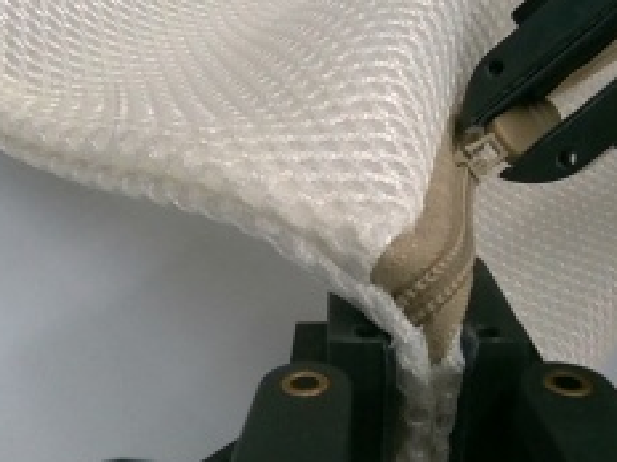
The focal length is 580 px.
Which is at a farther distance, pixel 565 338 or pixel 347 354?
pixel 565 338

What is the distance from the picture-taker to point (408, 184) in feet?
0.259

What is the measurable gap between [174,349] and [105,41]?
0.065 meters

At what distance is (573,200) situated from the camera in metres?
0.168

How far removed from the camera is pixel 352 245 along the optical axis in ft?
0.237

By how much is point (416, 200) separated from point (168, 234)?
5.9 centimetres

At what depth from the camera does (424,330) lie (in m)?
0.075

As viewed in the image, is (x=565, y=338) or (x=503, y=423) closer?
(x=503, y=423)

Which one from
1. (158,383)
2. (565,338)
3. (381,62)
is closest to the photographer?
(381,62)

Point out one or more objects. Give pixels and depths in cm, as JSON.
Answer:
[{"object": "zipper", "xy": [440, 266], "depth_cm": 7.8}]

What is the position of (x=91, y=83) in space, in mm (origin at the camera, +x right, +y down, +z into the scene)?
(-39, -27, 110)

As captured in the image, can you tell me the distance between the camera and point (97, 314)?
11.4 cm

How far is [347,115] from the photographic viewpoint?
8.4cm

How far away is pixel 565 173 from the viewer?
0.335ft

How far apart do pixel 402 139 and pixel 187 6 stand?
3.56 inches

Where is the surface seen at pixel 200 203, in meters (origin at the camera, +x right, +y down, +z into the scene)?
(-0.014, -0.004, 0.079)

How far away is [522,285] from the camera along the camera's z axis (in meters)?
0.141
